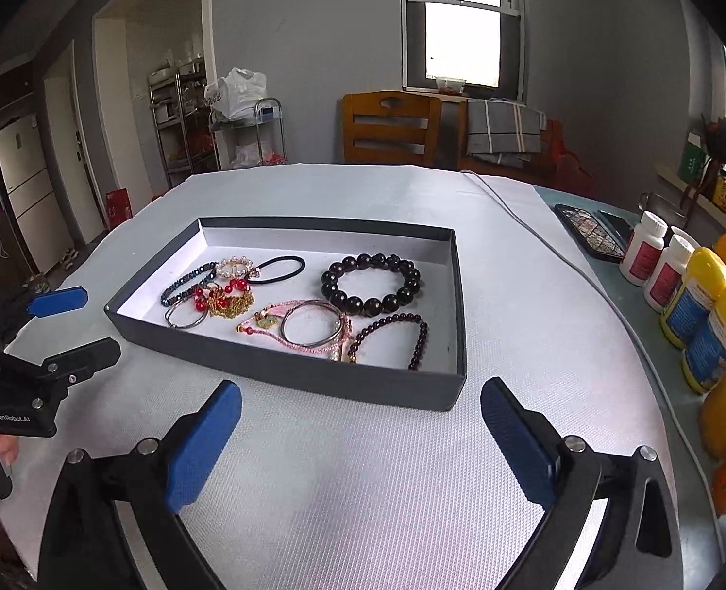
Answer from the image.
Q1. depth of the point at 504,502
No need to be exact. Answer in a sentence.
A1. Its depth is about 13 centimeters.

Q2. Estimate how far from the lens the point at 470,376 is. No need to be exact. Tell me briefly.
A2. Depth: 20 centimeters.

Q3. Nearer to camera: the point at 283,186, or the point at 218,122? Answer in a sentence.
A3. The nearer one is the point at 283,186.

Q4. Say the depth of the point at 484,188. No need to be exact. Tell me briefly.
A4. Maybe 48 centimeters.

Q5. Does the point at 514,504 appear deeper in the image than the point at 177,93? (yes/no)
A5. No.

